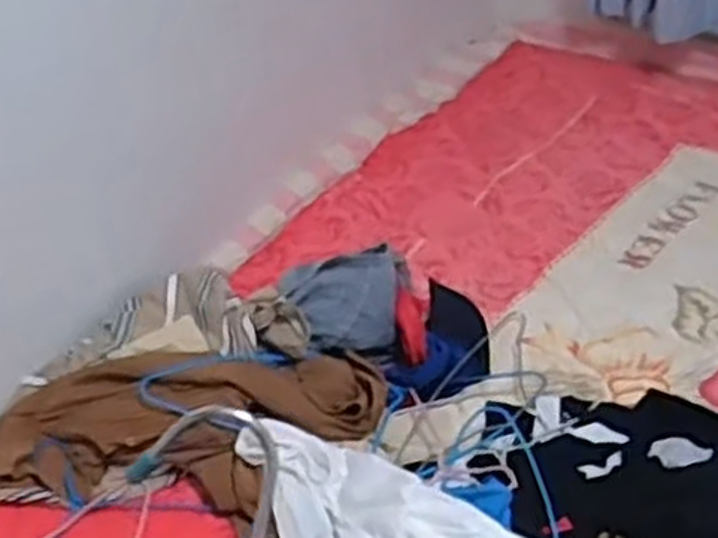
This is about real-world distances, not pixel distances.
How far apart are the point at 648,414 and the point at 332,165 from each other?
0.752 meters

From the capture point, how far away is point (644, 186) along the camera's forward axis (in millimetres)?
1850

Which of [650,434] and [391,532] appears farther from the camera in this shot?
[650,434]

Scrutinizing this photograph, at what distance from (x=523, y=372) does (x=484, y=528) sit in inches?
17.64

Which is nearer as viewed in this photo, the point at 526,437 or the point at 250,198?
the point at 526,437

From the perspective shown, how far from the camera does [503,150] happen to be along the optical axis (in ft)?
6.496

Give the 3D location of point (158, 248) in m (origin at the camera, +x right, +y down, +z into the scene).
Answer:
(-0.318, -0.030, 1.614)

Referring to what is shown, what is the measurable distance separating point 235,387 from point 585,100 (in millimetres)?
1050

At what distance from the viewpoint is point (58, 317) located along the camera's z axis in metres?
1.545

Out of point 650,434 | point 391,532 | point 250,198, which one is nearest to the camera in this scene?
point 391,532

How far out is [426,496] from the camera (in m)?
1.110

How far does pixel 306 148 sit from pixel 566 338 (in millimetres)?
571

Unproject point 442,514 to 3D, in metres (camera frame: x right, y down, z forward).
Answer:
(0.090, 0.265, 1.084)

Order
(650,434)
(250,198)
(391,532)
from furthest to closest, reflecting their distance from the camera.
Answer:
(250,198), (650,434), (391,532)

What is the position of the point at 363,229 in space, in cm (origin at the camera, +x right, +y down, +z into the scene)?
(0.6, -6.4, 174.0)

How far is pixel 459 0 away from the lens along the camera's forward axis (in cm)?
217.7

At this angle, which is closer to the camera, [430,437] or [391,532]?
[391,532]

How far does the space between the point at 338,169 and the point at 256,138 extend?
0.554 ft

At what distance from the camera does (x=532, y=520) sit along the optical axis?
1132 millimetres

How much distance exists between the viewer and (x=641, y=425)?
1307 mm

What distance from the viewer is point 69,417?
4.189 feet

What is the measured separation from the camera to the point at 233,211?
168.1 cm

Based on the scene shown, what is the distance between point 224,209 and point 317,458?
1.826ft
